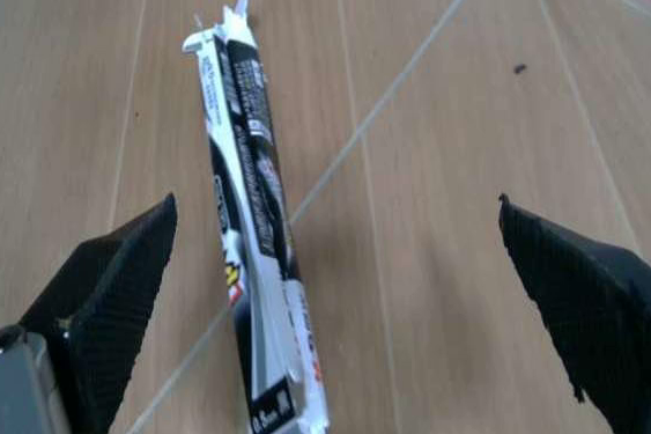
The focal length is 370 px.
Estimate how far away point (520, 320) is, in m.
0.191
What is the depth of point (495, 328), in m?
0.190
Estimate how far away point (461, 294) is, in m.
0.196
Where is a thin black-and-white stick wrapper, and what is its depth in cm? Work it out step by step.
Location: (260, 259)
Edge pixels: (219, 229), (285, 218)
Span in the image = √((285 − 219)² + (229 − 218)²) = 67 px
Physical span ≈ 3.2 cm
Depth = focal length × physical span / span in the image = 370 × 3.2 / 67 = 17.7 cm
